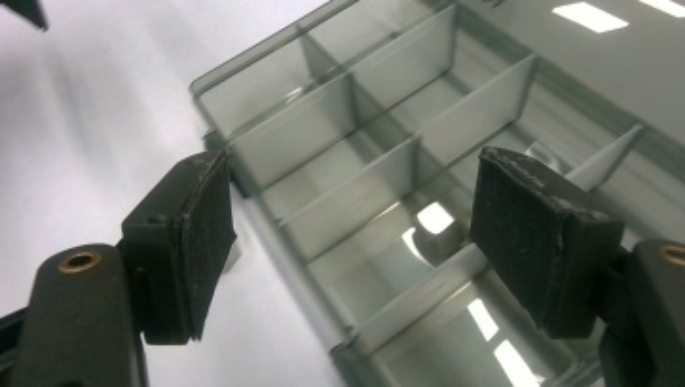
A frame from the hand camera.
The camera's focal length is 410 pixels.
greater camera distance (the spot at (x=298, y=145), the spot at (x=549, y=312)) = spot at (x=298, y=145)
estimated depth of the spot at (x=380, y=207) (mm) = 190
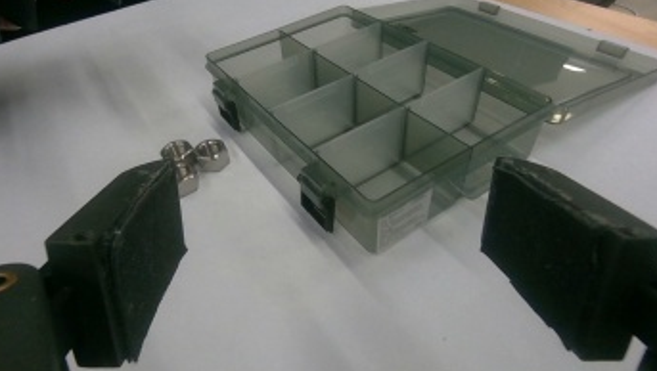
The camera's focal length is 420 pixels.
greater camera distance (the spot at (x=246, y=314), the spot at (x=142, y=153)) = spot at (x=142, y=153)
estimated depth of the spot at (x=397, y=314) (mm) = 192
